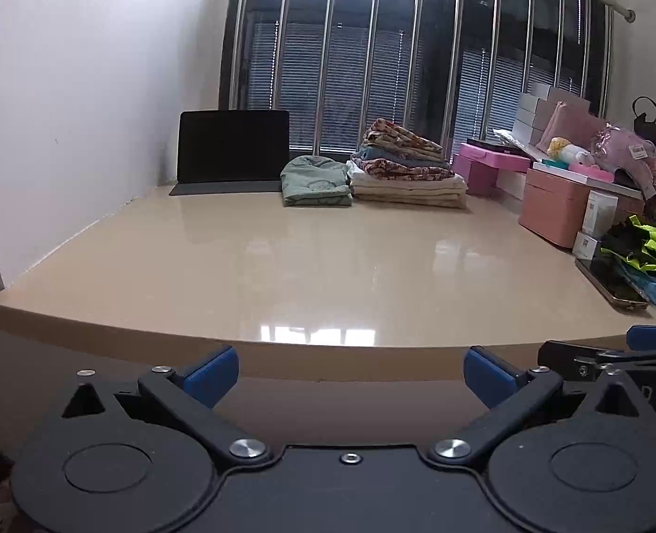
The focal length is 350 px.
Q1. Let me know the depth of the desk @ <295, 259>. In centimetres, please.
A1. Approximately 45.9 cm.

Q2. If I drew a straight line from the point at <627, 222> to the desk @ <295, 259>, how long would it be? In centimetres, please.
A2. Looks like 57.5 cm.

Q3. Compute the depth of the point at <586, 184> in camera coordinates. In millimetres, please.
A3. Around 508 mm.

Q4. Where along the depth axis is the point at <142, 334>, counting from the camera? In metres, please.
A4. 0.294 m, roughly.

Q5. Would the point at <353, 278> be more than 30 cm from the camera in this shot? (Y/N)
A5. Y

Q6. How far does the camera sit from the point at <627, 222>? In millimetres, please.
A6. The point at <627, 222> sits about 451 mm away.

